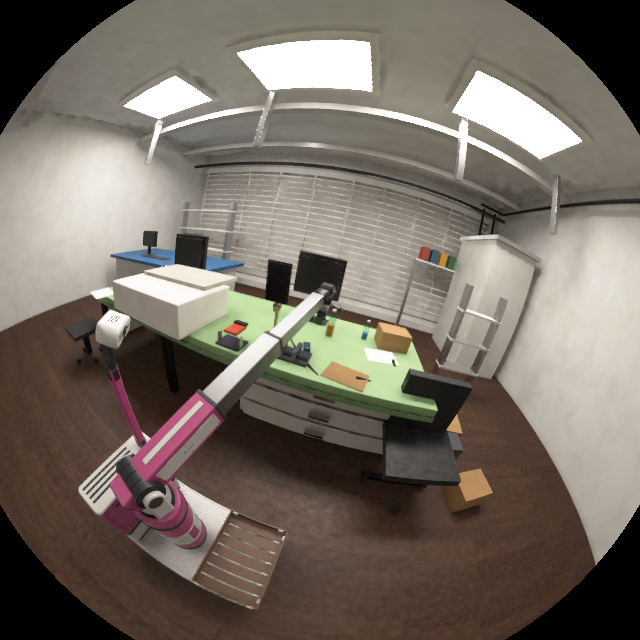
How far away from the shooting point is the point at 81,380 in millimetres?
1385

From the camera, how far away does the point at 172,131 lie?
2632 millimetres

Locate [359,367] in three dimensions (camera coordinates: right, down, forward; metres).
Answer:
(0.296, 0.357, 1.628)

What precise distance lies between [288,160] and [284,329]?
615.0cm

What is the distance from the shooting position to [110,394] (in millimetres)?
1465

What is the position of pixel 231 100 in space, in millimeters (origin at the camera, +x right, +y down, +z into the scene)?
(-1528, -3789, 2273)

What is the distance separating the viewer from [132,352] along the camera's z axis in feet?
7.10

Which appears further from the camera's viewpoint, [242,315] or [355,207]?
[355,207]

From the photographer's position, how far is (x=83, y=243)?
262.0 centimetres

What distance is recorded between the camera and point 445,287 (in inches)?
208.68

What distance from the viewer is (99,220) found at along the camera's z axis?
2.84 meters

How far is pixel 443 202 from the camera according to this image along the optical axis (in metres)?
4.49

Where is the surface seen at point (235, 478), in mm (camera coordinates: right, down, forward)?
(-623, 1169, 1269)

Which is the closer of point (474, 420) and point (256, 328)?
point (256, 328)

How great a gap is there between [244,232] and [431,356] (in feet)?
18.71

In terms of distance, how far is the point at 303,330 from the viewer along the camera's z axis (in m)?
2.05

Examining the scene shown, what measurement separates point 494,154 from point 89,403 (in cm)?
571.3

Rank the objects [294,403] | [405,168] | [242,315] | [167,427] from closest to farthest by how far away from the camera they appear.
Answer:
[167,427] → [294,403] → [242,315] → [405,168]

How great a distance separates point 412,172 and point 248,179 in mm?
4475

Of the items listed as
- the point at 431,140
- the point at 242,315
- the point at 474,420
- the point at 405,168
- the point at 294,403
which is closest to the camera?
the point at 294,403

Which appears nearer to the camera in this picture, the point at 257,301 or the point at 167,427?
the point at 167,427

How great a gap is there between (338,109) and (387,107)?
2.617 feet

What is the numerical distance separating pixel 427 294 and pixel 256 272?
4.82m
